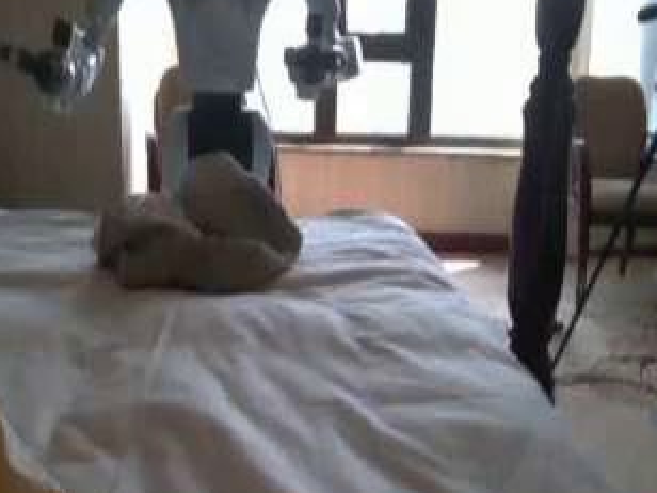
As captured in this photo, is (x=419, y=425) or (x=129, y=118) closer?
(x=419, y=425)

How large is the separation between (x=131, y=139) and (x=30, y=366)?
2808 mm

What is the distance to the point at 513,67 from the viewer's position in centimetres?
464.6

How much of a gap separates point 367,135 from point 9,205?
89.60 inches

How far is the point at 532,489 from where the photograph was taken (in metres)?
0.539

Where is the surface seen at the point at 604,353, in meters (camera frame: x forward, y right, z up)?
(2.827, 1.090, -0.324)

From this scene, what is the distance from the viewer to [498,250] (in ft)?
14.546

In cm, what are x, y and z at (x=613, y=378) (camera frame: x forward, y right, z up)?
(258.1, 102.8, -36.6)

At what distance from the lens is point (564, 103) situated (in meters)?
1.211

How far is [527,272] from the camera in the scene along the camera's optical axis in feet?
4.051

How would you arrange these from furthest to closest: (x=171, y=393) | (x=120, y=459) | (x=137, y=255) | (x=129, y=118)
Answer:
(x=129, y=118) > (x=137, y=255) > (x=171, y=393) > (x=120, y=459)

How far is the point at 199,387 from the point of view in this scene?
680 mm

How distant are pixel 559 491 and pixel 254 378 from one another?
31.0 cm

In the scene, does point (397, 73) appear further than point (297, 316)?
Yes

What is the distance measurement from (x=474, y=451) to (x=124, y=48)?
3045mm

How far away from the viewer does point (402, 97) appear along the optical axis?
15.303ft

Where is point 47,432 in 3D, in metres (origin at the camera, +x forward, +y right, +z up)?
(0.602, -0.255, -0.126)

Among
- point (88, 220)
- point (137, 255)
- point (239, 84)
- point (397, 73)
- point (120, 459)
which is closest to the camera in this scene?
point (120, 459)

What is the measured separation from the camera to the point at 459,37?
4.633 metres

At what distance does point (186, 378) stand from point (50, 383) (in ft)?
0.476

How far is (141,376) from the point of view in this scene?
2.310 ft

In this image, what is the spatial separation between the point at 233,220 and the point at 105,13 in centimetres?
83.1

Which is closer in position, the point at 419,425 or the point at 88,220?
the point at 419,425
